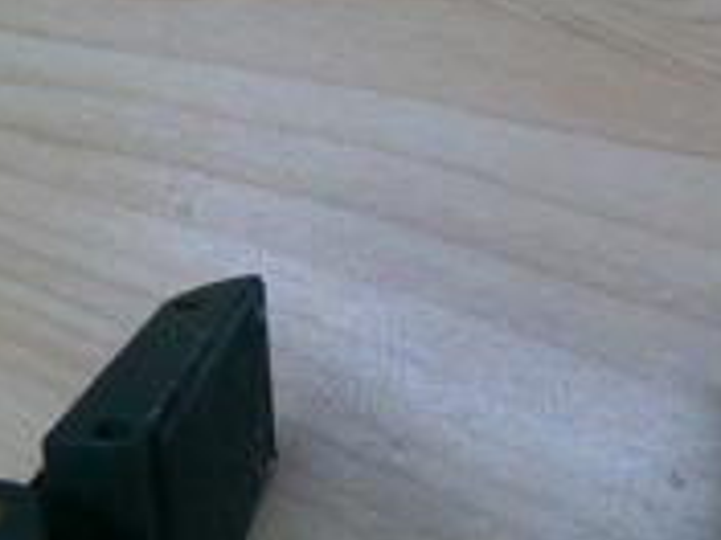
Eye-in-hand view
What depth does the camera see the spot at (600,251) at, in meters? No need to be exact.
It's 0.12 m away.
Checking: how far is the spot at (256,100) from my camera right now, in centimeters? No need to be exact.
It's about 14 cm away.
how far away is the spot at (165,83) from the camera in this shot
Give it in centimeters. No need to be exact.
Its depth is about 14 cm.
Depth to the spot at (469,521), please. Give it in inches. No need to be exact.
I'd say 4 in.
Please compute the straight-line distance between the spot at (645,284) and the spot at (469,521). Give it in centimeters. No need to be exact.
4 cm or so.
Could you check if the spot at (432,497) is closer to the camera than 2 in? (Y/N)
N
